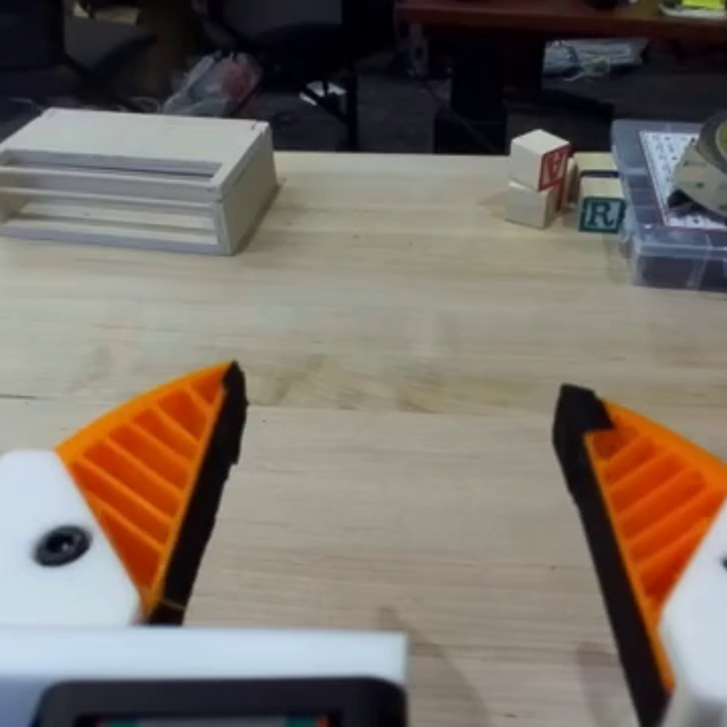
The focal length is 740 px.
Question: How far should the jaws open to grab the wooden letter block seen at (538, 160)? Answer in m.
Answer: 0.039 m

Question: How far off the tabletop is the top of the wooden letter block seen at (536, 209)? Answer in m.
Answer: 0.024 m

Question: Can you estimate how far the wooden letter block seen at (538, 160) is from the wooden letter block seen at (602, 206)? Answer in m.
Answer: 0.058 m

